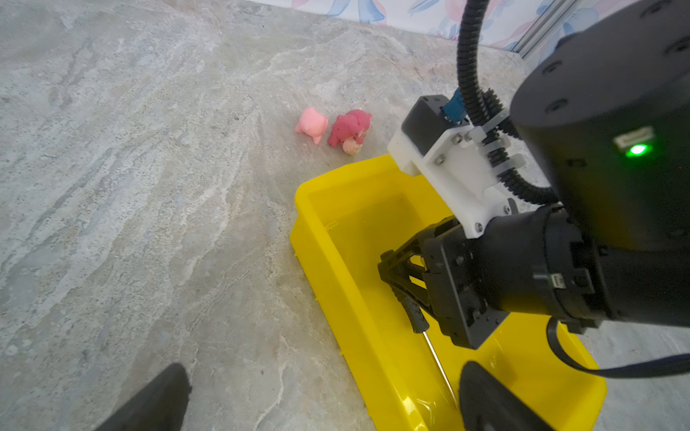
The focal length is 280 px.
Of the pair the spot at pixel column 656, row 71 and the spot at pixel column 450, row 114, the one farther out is the spot at pixel column 450, row 114.
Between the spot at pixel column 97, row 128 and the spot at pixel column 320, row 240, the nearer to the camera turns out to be the spot at pixel column 320, row 240.
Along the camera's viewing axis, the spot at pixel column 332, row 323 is 9.6 in out.
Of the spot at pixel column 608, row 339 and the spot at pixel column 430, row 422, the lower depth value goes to the spot at pixel column 430, row 422.
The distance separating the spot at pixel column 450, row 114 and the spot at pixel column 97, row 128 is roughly 12.1 in.
